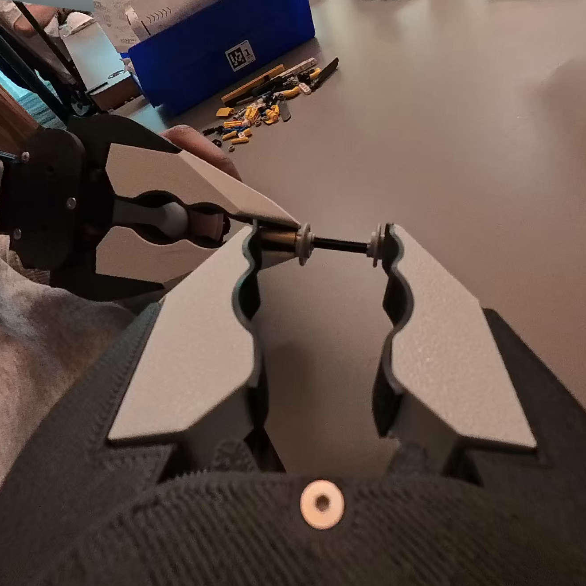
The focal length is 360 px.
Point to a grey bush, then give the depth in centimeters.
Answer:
[304,244], 14.9 centimeters

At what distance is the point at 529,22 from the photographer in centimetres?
33.9

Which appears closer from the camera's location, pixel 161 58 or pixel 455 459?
pixel 455 459

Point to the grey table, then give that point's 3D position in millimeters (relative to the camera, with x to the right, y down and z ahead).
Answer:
[498,154], at (157, -106, 249)

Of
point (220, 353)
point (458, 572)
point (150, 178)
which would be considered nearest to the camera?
point (458, 572)

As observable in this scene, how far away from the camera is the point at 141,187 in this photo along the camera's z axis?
169 mm

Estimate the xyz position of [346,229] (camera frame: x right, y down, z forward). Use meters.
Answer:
(0.042, -0.050, 0.266)

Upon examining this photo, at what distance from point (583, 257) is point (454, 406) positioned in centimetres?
18.1

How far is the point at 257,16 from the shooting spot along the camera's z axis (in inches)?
19.11

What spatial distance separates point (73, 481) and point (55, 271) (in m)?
0.164

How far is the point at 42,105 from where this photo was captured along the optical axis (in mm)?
3436

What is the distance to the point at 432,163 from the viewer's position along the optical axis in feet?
0.888

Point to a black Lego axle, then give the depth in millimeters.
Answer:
(341, 244), 148 millimeters

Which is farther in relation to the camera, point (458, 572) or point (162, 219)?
point (162, 219)

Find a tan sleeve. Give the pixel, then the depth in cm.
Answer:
(274, 240), 15.1 cm

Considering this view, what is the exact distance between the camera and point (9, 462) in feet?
0.546

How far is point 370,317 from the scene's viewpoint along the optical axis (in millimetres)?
217

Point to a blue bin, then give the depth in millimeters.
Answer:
[230,48], 503 millimeters

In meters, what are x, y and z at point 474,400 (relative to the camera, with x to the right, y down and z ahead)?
(0.035, 0.020, 0.068)

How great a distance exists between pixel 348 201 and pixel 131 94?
0.617 metres

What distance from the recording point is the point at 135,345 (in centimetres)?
8.4

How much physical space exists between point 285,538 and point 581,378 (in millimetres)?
169
